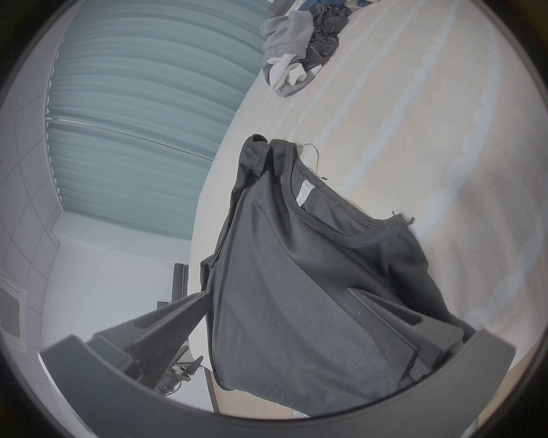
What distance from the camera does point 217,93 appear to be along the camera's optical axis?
104.6cm

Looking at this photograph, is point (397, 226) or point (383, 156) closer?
point (397, 226)

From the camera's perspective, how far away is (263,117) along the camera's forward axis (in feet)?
1.26

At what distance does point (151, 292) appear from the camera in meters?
1.80

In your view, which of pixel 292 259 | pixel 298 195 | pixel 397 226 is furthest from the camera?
pixel 298 195

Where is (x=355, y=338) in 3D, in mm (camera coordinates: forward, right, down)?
(82, 60, 88)

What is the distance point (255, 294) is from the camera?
21.0 cm

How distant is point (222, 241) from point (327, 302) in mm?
339

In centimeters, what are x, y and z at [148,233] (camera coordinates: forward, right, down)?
(205.9, -215.9, 25.3)

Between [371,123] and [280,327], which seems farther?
[280,327]

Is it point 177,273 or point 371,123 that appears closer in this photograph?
point 371,123

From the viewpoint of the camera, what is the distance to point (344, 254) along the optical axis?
115 mm

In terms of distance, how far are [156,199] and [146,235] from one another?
33.59 inches

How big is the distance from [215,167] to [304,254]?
0.98 meters

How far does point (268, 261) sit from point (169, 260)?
261.0 centimetres

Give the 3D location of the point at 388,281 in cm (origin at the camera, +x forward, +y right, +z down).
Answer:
(8.3, 8.0, 4.3)

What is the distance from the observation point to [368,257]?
9.9cm

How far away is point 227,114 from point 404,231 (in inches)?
64.07

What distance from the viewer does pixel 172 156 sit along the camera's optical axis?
1364 millimetres

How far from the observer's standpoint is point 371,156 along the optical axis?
0.12 meters

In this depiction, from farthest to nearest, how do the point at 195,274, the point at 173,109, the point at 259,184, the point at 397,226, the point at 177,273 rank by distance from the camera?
the point at 177,273 > the point at 173,109 > the point at 195,274 > the point at 259,184 > the point at 397,226

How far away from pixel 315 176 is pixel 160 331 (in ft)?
0.62

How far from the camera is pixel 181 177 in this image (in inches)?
62.48
